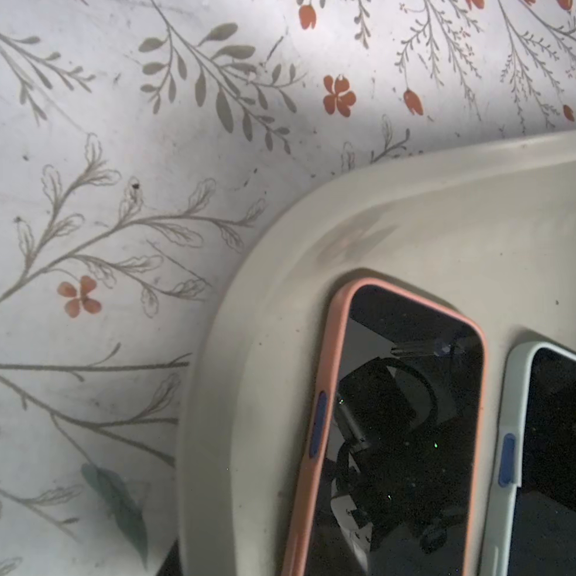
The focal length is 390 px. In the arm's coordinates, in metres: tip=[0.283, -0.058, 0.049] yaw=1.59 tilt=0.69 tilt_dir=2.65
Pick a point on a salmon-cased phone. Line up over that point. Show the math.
Salmon-cased phone: pixel (392, 462)
Going straight down, the gripper lands at: (213, 504)
Error right in the picture ~ 0.058 m
Error up in the picture ~ 0.011 m
Picture right, in the arm's axes = (cos(yaw), sin(yaw)) = (cos(1.59), sin(1.59)) = (-0.019, 1.000)
Picture up, in the arm's axes = (-sin(yaw), cos(yaw)) = (-1.000, -0.019)
Move = error right * picture right + error up * picture up = 0.058 * (-0.019, 1.000) + 0.011 * (-1.000, -0.019) = (-0.012, 0.058) m
Goal = tip + move = (0.283, -0.058) + (-0.012, 0.058) = (0.271, 0.000) m
Length of the move = sqrt((-0.012)**2 + 0.058**2) = 0.059 m
Lined up before the move (within 0.02 m)? 0.059 >= 0.02, so no
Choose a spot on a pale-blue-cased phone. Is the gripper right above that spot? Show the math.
Pale-blue-cased phone: pixel (556, 511)
Going straight down, the gripper lands at: (213, 504)
Error right in the picture ~ 0.144 m
Error up in the picture ~ -0.015 m
Picture right, in the arm's axes = (cos(yaw), sin(yaw)) = (cos(1.59), sin(1.59)) = (-0.019, 1.000)
Picture up, in the arm's axes = (-sin(yaw), cos(yaw)) = (-1.000, -0.019)
Move = error right * picture right + error up * picture up = 0.144 * (-0.019, 1.000) + (-0.015) * (-1.000, -0.019) = (0.012, 0.144) m
Goal = tip + move = (0.283, -0.058) + (0.012, 0.144) = (0.295, 0.086) m
Length of the move = sqrt(0.012**2 + 0.144**2) = 0.144 m
Lined up (within 0.02 m)? 0.144 >= 0.02, so no
